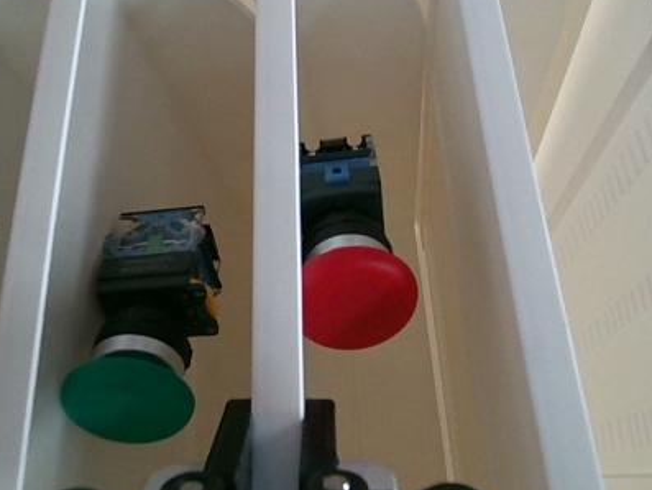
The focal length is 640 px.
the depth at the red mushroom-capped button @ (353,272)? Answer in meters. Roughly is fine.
0.18 m.
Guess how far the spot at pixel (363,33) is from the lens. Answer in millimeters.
252 mm.
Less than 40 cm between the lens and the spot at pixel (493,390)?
Yep.
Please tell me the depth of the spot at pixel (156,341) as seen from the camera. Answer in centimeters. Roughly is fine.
19 cm.
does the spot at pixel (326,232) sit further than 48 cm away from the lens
Nope.
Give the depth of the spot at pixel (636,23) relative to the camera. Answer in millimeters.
224 mm.
